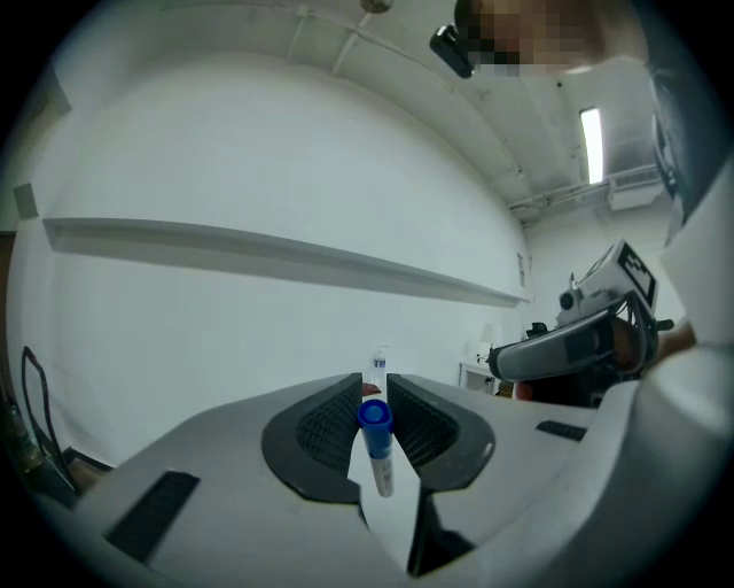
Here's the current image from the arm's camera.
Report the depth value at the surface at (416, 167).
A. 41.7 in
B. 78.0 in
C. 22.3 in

A.

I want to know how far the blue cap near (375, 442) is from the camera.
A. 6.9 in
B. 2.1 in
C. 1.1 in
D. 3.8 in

D.

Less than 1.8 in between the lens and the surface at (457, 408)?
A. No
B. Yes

A.

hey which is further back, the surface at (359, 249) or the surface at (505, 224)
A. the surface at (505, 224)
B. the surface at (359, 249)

A.

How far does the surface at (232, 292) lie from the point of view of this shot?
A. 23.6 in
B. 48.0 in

A.

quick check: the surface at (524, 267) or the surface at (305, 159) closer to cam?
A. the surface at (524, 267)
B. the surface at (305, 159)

B.

